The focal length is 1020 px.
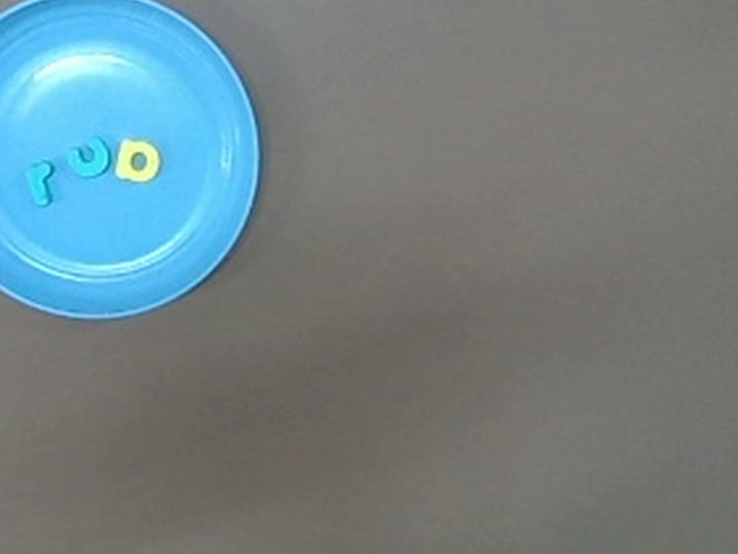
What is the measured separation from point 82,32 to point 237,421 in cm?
26.6

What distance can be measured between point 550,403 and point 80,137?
347 millimetres

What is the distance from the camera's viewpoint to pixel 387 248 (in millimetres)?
650

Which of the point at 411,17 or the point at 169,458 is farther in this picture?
the point at 169,458

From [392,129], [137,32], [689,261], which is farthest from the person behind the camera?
[689,261]

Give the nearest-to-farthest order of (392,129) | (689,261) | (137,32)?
1. (137,32)
2. (392,129)
3. (689,261)

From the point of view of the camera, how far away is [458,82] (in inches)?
24.84

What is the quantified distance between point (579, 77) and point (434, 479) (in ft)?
0.903

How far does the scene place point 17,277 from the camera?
23.78 inches

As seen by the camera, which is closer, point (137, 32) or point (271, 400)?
point (137, 32)

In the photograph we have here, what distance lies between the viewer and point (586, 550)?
72.3 centimetres

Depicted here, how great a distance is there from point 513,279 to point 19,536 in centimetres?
36.4

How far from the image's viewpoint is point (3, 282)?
599 millimetres

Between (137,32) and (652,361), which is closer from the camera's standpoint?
(137,32)

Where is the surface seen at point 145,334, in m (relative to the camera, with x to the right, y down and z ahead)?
(-0.143, 0.037, 0.641)

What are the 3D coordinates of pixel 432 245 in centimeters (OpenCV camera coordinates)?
(3.8, -2.1, 65.4)

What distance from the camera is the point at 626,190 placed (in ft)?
2.179

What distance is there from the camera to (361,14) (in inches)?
24.07

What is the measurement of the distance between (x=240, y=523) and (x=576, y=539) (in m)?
0.226

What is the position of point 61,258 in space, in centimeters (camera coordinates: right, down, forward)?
(-19.0, -1.1, 61.2)

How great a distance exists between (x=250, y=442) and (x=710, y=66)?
1.223ft

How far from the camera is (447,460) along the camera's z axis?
0.692 metres

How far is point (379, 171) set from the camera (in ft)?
2.091
